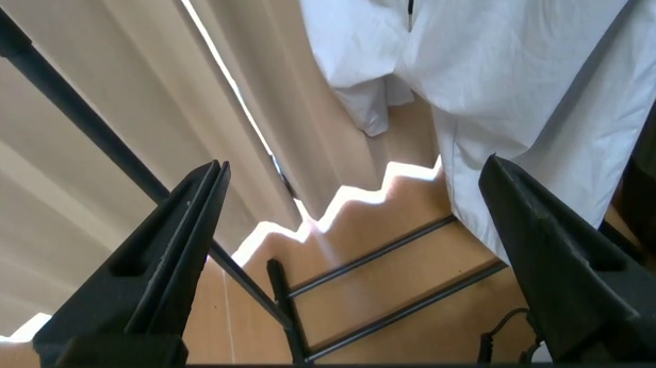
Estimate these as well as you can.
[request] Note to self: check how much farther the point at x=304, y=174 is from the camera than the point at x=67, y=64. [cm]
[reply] About 29.2 centimeters
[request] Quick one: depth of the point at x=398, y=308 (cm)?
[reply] About 75.9 centimeters
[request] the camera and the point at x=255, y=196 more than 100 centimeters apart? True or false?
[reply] False
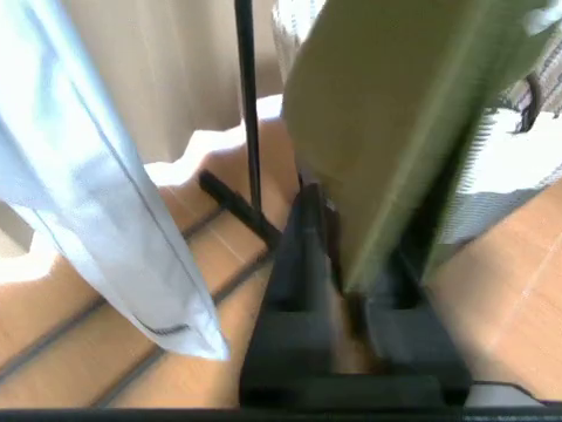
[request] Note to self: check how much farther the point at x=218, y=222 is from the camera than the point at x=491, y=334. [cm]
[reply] About 14.2 centimeters
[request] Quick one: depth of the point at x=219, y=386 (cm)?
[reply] About 67.1 centimeters
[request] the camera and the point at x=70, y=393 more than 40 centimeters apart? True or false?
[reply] True
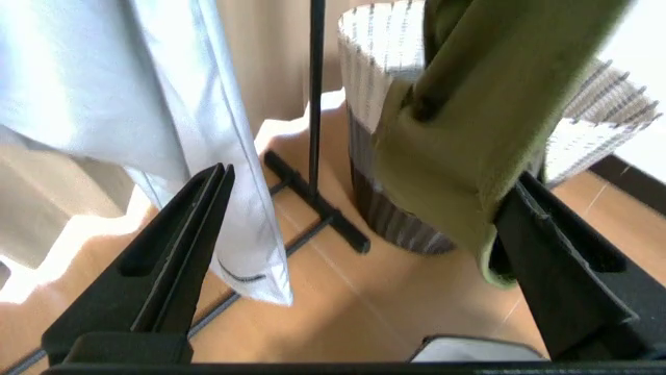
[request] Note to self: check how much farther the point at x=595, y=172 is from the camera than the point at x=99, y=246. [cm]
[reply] About 24.2 centimeters
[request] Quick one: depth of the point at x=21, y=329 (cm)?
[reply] About 66.1 centimeters
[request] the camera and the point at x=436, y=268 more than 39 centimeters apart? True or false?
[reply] True
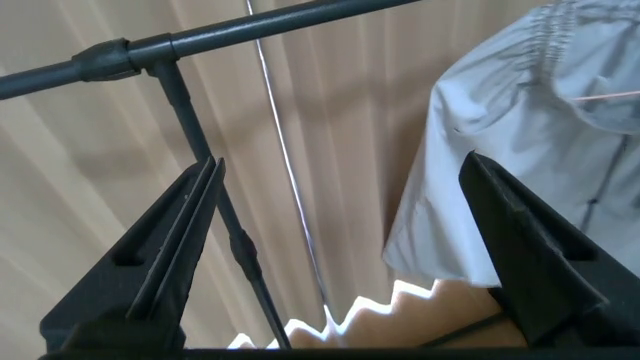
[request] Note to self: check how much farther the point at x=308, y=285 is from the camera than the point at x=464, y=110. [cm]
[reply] About 49.4 centimeters
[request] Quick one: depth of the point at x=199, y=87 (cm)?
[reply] About 51.2 centimeters
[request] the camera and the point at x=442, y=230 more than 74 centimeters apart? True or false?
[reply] False
